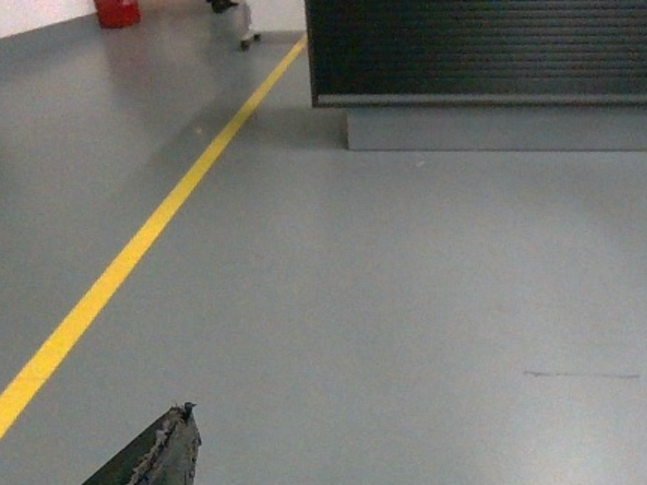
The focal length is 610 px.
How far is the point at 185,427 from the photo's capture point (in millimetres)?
97

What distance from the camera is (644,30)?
1564 millimetres

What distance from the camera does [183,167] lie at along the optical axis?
6.076 feet

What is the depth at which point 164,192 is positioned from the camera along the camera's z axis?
1.680 metres

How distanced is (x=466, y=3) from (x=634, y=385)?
1120 millimetres

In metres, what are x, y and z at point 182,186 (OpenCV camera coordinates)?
(-0.382, -0.151, 1.707)

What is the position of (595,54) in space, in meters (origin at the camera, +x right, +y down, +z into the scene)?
(0.743, -0.517, 1.610)

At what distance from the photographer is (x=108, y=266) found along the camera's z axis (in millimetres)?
1335

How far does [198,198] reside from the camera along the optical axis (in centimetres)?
163.7

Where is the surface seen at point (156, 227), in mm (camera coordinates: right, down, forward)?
(-395, -35, 1490)

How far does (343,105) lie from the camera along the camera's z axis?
177.2 centimetres

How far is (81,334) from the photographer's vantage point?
1.123 meters

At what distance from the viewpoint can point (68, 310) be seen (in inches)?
47.05
